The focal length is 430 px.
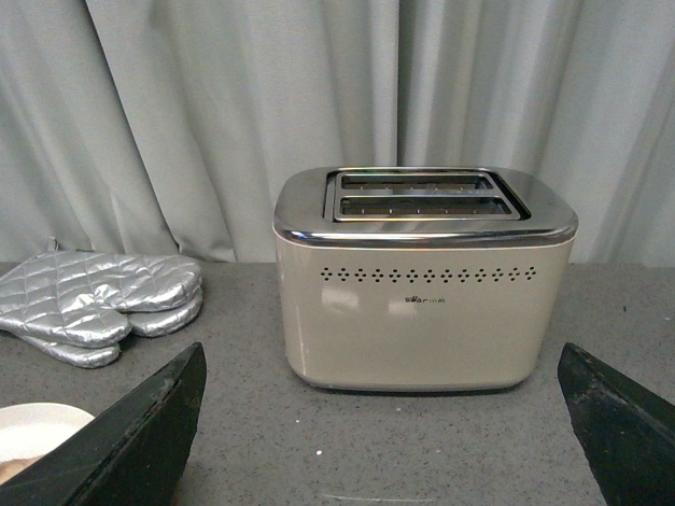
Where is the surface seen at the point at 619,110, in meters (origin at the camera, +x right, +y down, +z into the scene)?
(0.341, -0.173, 0.514)

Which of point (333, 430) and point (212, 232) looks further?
point (212, 232)

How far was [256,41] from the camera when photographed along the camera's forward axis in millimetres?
465

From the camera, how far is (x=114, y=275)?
542 millimetres

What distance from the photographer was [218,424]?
39.3cm

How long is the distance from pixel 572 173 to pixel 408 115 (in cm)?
24.2

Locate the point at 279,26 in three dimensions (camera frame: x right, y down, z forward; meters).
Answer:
(-0.062, -0.242, 0.458)

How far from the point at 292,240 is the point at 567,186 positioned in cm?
44.4

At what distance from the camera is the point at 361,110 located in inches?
20.98

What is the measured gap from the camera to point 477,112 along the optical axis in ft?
1.797

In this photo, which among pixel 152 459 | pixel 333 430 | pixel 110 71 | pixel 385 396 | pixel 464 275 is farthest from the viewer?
pixel 110 71

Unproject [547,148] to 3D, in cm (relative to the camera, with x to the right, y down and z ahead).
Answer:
(28.5, -14.2, 57.9)

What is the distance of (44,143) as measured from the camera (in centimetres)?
52.8

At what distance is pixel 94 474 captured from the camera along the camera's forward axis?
0.062 meters

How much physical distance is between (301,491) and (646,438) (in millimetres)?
319

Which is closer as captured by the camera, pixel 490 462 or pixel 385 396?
pixel 490 462

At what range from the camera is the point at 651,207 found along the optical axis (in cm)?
60.8

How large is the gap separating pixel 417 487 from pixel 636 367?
0.923 ft

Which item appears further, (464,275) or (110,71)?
(110,71)

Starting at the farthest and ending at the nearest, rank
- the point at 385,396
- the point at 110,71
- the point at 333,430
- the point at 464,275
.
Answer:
the point at 110,71 > the point at 385,396 > the point at 333,430 > the point at 464,275

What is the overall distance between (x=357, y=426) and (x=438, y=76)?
39.4 cm

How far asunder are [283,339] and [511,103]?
398 mm

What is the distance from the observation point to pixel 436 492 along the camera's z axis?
0.336m
